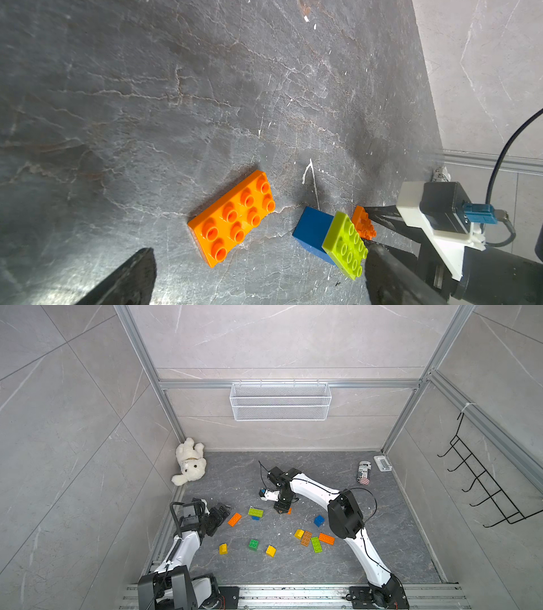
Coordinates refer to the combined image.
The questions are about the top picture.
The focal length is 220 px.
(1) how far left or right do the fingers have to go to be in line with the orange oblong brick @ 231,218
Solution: Left by 0.019 m
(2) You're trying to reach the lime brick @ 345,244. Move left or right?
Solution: Right
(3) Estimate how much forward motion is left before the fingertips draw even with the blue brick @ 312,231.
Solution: 0.085 m
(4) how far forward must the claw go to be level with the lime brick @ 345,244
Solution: 0.064 m
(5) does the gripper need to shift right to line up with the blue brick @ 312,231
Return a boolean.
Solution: True
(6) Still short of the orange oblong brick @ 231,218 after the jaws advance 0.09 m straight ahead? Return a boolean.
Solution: False
